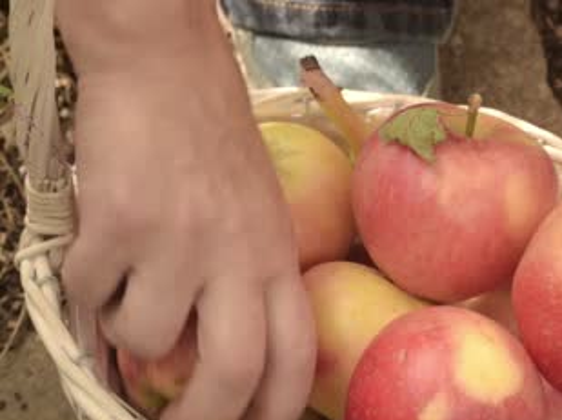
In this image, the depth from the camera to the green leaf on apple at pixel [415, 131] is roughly 61.1 cm.
